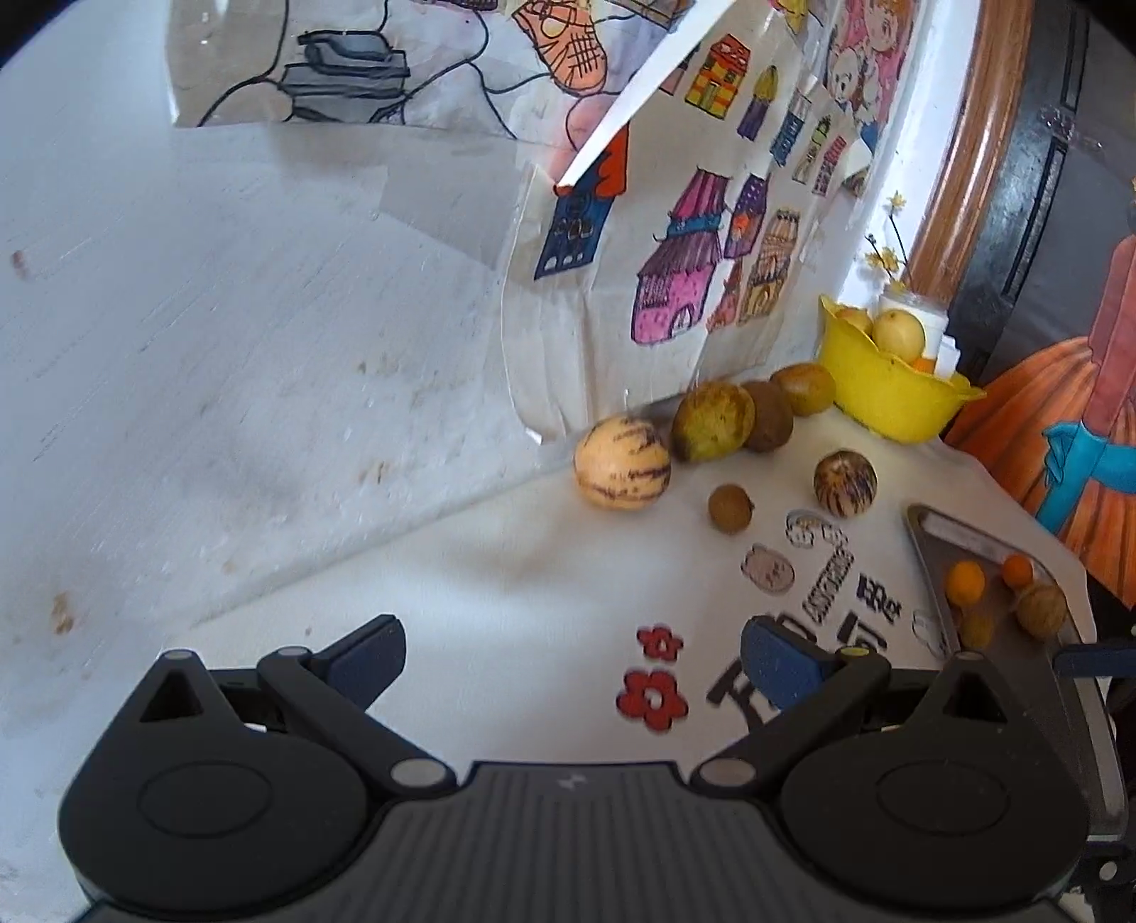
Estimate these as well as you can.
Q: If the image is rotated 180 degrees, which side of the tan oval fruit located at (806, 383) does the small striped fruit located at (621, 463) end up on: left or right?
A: Right
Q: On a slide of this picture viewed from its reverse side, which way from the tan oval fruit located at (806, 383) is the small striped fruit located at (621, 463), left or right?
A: Right
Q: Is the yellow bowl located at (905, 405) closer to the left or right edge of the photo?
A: Right
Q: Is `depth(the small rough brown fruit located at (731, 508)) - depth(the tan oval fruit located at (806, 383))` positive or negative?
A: Negative
